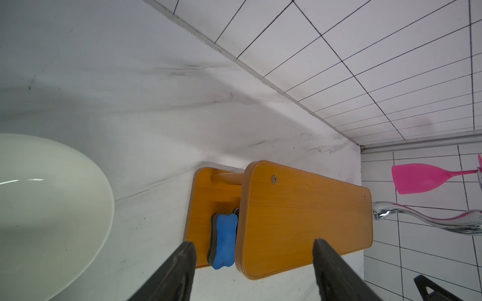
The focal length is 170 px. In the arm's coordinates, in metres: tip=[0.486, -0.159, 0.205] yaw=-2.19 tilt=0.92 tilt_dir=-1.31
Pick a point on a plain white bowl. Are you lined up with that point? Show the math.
Plain white bowl: at (56, 191)
Where the gripper would land if lowered straight down: (164, 211)
Error right in the picture ≈ -0.104 m
Error up in the picture ≈ 0.027 m
Picture right, in the arm's axes = (cos(yaw), sin(yaw)) = (cos(-2.19), sin(-2.19)) = (-0.580, -0.814)
Picture up, in the arm's axes = (-sin(yaw), cos(yaw)) = (0.814, -0.580)
Move = error right · picture right + error up · picture up = -0.104 · (-0.580, -0.814) + 0.027 · (0.814, -0.580) = (0.082, 0.069) m
New position = tip + move = (0.486, -0.159) + (0.082, 0.069) = (0.568, -0.090) m
Distance to move = √(0.082² + 0.069²) = 0.107 m
Lined up (within 0.02 m)? 0.107 ≥ 0.02, so no
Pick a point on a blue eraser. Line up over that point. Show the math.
Blue eraser: at (223, 223)
Where the gripper would land if lowered straight down: (164, 211)
Error right in the picture ≈ 0.077 m
Error up in the picture ≈ -0.020 m
Picture right, in the arm's axes = (cos(yaw), sin(yaw)) = (cos(-2.19), sin(-2.19)) = (-0.580, -0.814)
Picture up, in the arm's axes = (-sin(yaw), cos(yaw)) = (0.814, -0.580)
Move = error right · picture right + error up · picture up = 0.077 · (-0.580, -0.814) + (-0.020) · (0.814, -0.580) = (-0.061, -0.051) m
New position = tip + move = (0.486, -0.159) + (-0.061, -0.051) = (0.425, -0.210) m
Distance to move = √((-0.061)² + (-0.051)²) = 0.080 m
Already lined up (within 0.02 m)? 0.080 ≥ 0.02, so no
